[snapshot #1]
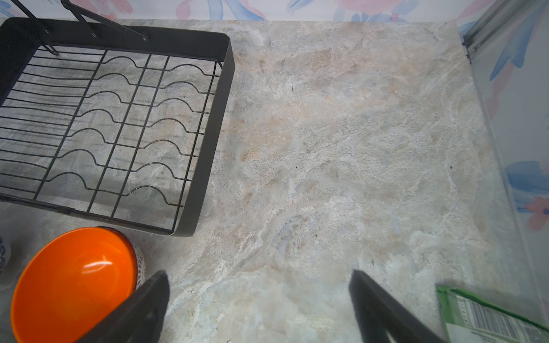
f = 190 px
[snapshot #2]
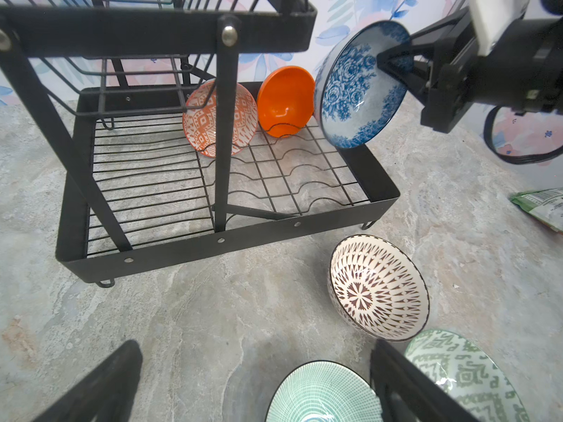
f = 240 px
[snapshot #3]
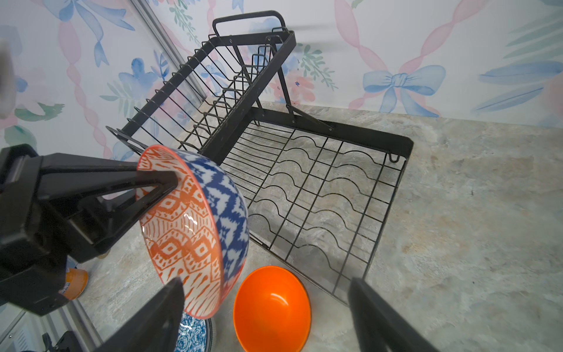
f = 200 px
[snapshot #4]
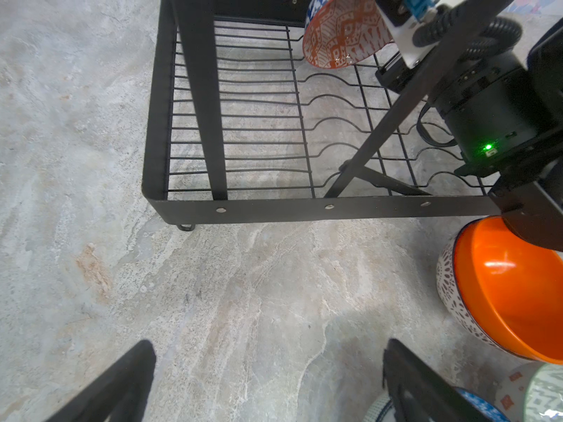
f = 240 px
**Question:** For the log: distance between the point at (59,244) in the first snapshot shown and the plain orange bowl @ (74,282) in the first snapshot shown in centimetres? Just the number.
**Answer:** 4.9

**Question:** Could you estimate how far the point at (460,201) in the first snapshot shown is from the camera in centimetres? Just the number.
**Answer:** 27.2

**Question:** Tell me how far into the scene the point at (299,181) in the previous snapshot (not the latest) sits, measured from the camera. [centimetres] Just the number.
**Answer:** 45.0

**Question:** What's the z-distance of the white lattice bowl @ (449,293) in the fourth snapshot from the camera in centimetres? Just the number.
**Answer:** 21.9

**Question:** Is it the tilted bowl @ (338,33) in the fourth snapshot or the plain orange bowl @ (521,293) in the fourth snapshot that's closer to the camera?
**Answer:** plain orange bowl

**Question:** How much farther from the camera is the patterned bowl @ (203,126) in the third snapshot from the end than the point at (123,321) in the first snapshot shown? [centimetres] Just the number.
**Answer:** 32.2

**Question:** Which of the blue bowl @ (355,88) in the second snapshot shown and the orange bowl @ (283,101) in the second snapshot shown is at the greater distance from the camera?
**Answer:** orange bowl

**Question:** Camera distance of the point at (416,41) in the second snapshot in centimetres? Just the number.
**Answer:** 24.8

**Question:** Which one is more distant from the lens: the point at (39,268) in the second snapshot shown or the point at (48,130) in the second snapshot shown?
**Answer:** point at (39,268) in the second snapshot shown

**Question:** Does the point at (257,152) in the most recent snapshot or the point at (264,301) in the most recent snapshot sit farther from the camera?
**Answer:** point at (257,152) in the most recent snapshot

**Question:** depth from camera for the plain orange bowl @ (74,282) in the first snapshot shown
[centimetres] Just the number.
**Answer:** 22.8

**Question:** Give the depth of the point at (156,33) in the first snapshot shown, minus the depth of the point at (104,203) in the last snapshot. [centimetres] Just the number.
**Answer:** 7.8

